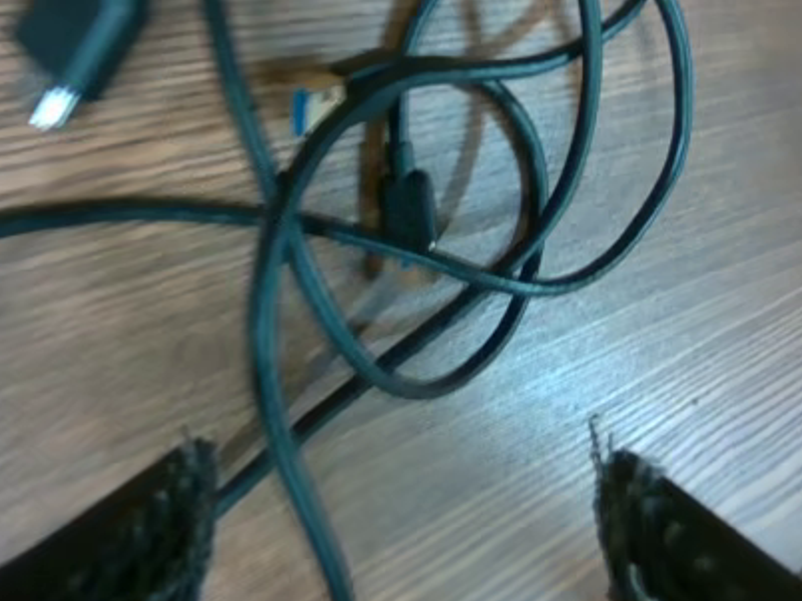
Is the plug seen at x=82, y=20 positioned to the left or right of the gripper in this frame? Reply in plain English. To center on the plug seen at x=82, y=20, the arm must translate left.
Self-check: in my camera frame, up or down to aim at the plug seen at x=82, y=20? Reply in plain English. To aim directly at the plug seen at x=82, y=20, the end effector must shift, in its own camera frame, up.
Estimate the distance between the camera and the plug seen at x=82, y=20. [centimetres] Reply in plain English. From the lens, the plug seen at x=82, y=20 is about 11.9 cm away.
